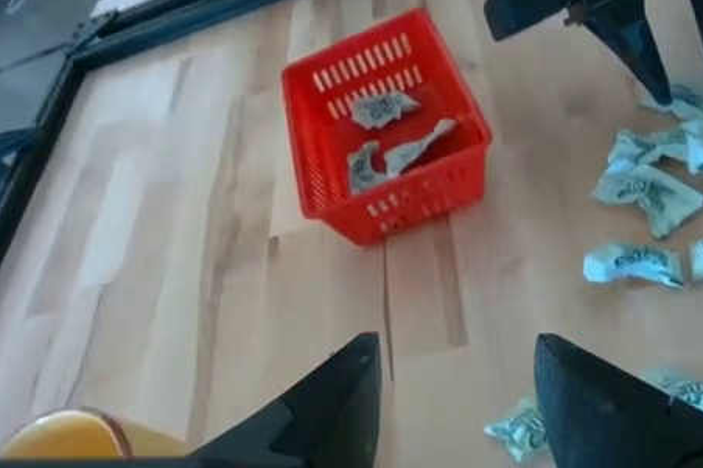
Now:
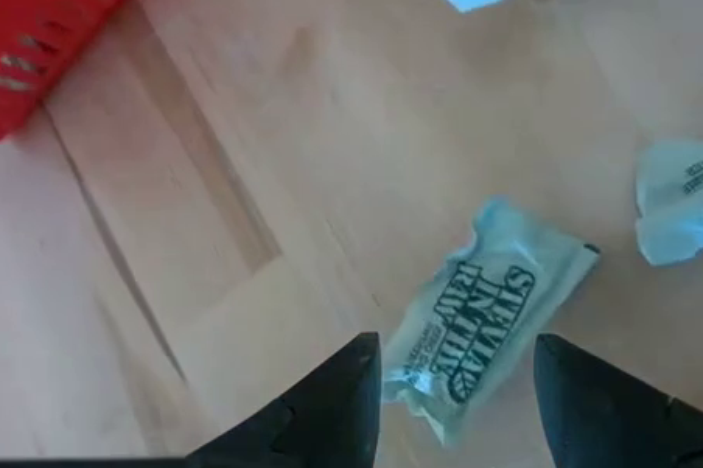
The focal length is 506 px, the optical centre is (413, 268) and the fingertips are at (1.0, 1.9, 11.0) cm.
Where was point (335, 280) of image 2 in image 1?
[488, 367]
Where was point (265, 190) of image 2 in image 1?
[472, 316]
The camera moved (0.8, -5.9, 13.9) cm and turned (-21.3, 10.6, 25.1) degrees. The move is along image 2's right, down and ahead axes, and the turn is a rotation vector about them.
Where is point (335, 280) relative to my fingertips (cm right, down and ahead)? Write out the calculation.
Same point in image 1: (488, 367)
Lens distortion: small
Corrected for the turn = (488, 367) rotated by (21.3, -10.6, -25.1) degrees = (389, 161)
Parallax in y = 161 - 280 = -119 px
Pixels from centre = 161 - 268 = -107 px
Depth = (focal length * move down - pixels from centre * move ahead) / parallax = (506 * (-5.9) - (-107) * 13.9) / (-119) = (-2985.4 - (-1487.3)) / (-119) = -1498.1 / (-119) = 12.6 cm
Right of the camera = (x - centre x) * depth / focal length = (335 - 413) * 12.6 / 506 = -1.9 cm
Down from the camera = (y - centre y) * depth / focal length = (280 - 268) * 12.6 / 506 = 0.3 cm
Offset = (right, down, depth) - fingertips = (-1.9, 0.3, 12.6) - (1.0, 1.9, 11.0) = (-2.9, -1.6, 1.6) cm
Would the fingertips close on that exact spot? no
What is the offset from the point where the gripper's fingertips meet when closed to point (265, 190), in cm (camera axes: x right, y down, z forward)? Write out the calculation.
Same point in image 1: (472, 316)
Lens distortion: small
Corrected for the turn = (472, 316) rotated by (21.3, -10.6, -25.1) degrees = (354, 120)
Parallax in x = 354 - 265 = 89 px
Pixels from centre = 354 - 413 = -59 px
Depth = (focal length * move right - pixels from centre * move ahead) / parallax = (506 * 0.8 - (-59) * 13.9) / 89 = (404.8 - (-820.1)) / 89 = 1224.9 / 89 = 13.8 cm
Right of the camera = (x - centre x) * depth / focal length = (265 - 413) * 13.8 / 506 = -4.0 cm
Down from the camera = (y - centre y) * depth / focal length = (190 - 268) * 13.8 / 506 = -2.1 cm
Offset = (right, down, depth) - fingertips = (-4.0, -2.1, 13.8) - (1.0, 1.9, 11.0) = (-5.0, -4.0, 2.8) cm
Would the fingertips close on that exact spot? no
